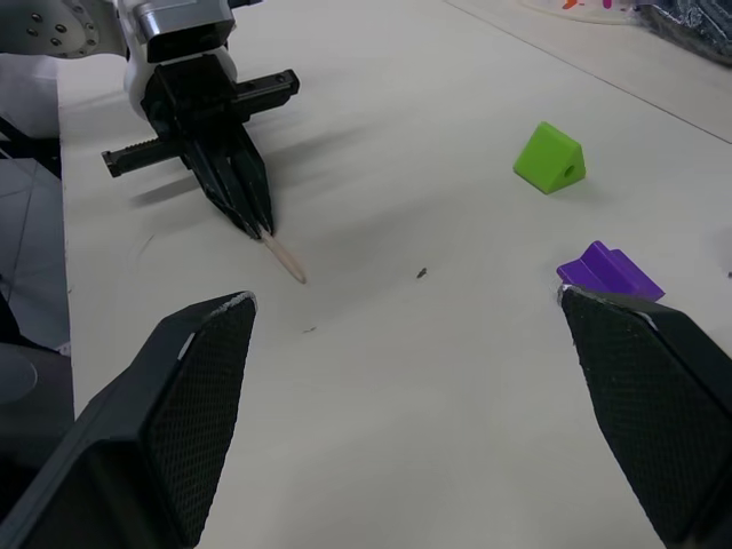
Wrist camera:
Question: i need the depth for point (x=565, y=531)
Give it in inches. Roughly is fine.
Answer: Depth: 5 inches.

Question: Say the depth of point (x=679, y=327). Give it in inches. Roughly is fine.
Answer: About 3 inches.

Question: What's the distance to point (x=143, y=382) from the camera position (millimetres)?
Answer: It's 62 millimetres away.

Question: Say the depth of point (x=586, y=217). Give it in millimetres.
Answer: It's roughly 246 millimetres from the lens.

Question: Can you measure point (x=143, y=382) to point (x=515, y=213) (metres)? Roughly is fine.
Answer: It's about 0.23 metres.

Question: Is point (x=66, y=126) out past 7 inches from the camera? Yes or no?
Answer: yes

